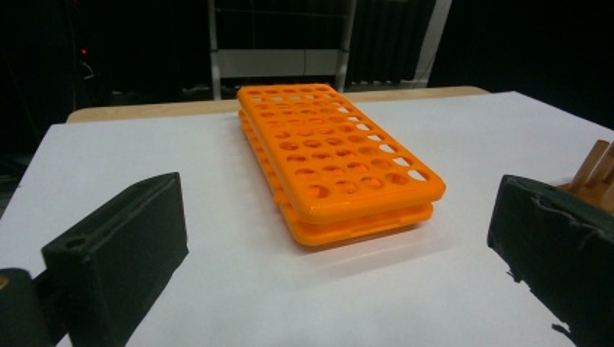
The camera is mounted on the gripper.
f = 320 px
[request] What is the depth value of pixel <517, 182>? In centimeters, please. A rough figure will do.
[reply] around 8cm
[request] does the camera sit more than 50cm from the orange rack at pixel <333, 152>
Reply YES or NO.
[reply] NO
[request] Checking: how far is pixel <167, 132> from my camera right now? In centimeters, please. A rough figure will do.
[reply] around 38cm
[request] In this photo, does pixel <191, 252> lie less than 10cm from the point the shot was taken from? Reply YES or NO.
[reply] NO
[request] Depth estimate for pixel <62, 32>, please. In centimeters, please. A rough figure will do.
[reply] around 110cm
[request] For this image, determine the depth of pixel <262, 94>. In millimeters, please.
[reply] around 380mm
